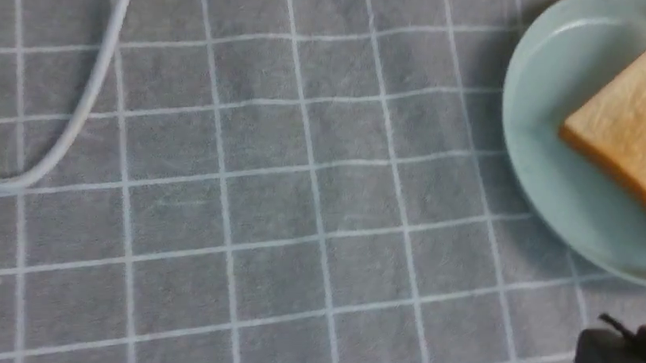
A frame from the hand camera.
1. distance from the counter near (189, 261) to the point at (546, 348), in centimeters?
19.2 centimeters
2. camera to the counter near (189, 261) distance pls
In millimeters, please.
349 millimeters
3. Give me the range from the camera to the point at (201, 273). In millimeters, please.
348 millimeters
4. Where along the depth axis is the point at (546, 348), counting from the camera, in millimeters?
376 millimeters
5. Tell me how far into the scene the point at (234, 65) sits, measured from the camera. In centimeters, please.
38.6 centimeters
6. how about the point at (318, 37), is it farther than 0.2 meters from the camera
yes
